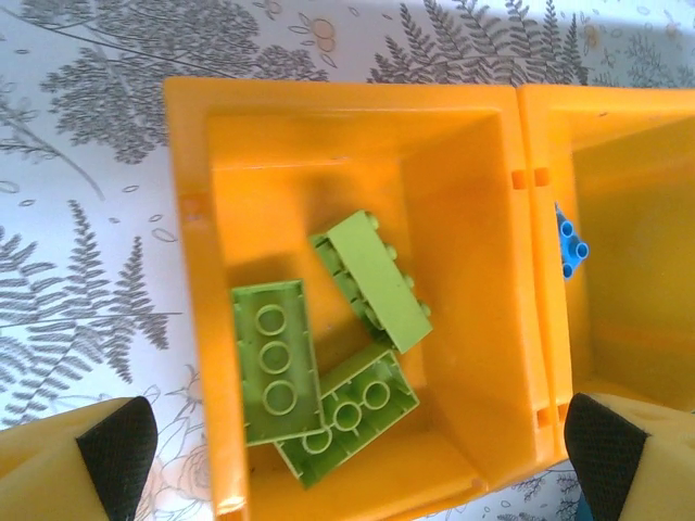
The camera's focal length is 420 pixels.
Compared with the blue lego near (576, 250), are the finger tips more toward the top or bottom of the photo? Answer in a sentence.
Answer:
The finger tips are closer to the bottom edge than the blue lego near (576, 250).
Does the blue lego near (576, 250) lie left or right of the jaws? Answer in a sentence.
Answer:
With the gripper as reference, the blue lego near (576, 250) sits to the right.
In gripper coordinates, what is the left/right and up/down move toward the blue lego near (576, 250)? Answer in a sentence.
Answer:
The alignment correction needed for the blue lego near (576, 250) in the gripper's frame is 12.2cm to the right and 2.4cm down.
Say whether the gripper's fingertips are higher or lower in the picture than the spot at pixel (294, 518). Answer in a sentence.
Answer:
The gripper's fingertips are higher in the picture.
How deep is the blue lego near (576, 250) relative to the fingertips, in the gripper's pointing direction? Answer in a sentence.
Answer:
Moving straight along its axis, the tool tip reaches the level of the blue lego near (576, 250) after 14.3cm.
